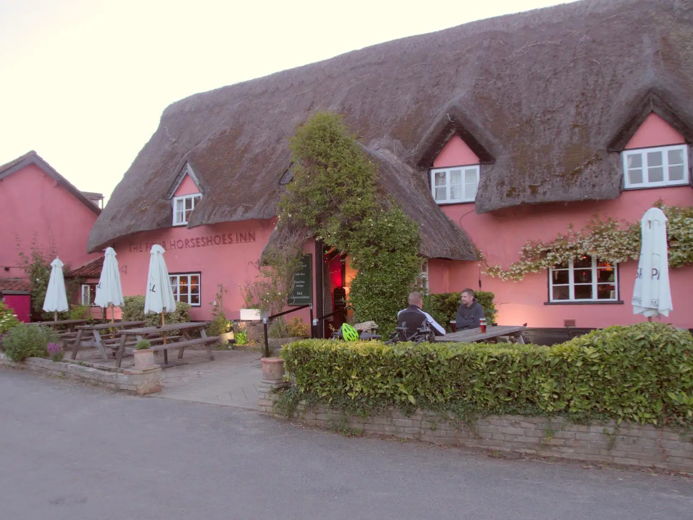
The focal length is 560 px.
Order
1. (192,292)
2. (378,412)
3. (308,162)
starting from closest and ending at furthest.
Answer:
(378,412)
(308,162)
(192,292)

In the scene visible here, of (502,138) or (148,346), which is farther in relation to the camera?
(502,138)

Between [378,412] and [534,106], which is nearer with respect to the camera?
[378,412]

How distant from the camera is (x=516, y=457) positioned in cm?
537

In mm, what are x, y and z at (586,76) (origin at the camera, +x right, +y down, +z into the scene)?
(5637, -4309, 13035)

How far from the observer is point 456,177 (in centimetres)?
1337

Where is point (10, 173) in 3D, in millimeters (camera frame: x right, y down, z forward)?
(-11345, -2901, 18743)

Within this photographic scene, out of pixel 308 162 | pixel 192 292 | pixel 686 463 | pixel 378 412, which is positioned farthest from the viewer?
pixel 192 292

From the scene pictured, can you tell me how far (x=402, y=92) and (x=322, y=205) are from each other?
6041 mm

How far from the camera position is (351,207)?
10570 millimetres

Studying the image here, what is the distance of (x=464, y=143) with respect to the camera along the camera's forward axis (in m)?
13.1

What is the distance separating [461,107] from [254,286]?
663cm

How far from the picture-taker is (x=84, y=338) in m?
11.9

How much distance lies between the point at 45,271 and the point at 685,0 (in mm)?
20009

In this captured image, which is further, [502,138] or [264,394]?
[502,138]

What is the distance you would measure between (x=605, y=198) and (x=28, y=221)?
18240mm

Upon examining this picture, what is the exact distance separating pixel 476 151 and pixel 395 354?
8.04 meters

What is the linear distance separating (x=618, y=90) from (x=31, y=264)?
59.7 ft

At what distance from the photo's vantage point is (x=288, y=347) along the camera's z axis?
6895mm

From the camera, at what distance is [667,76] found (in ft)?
38.0

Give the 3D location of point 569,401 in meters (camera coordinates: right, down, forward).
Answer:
(2.16, 1.37, 5.38)

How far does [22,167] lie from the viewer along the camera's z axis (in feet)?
63.0

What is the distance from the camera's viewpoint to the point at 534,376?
5.47m
